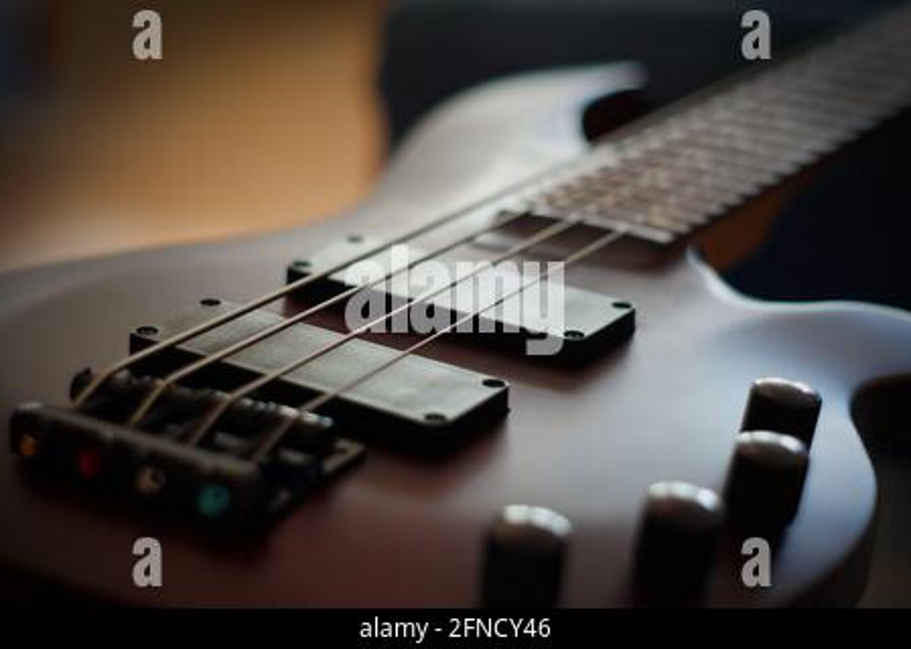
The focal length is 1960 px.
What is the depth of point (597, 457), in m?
0.548
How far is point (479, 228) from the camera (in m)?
0.722
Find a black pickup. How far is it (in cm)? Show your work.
Pixel: (356, 412)
Edge pixels: (141, 327), (502, 416)
Size in the image = sqrt((502 - 141)^2 + (416 - 327)^2) = 372 px
True size ≈ 10.6 cm
Depth = focal length * true size / size in the image = 1960 * 10.6 / 372 = 55.8 cm
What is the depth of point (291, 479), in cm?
51.5
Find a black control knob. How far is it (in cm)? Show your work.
Pixel: (676, 542)
Edge pixels: (664, 603), (690, 485)
Size in the image = sqrt((690 - 664)^2 + (603 - 485)^2) = 121 px
True size ≈ 3.0 cm
Depth = focal length * true size / size in the image = 1960 * 3.0 / 121 = 48.6 cm
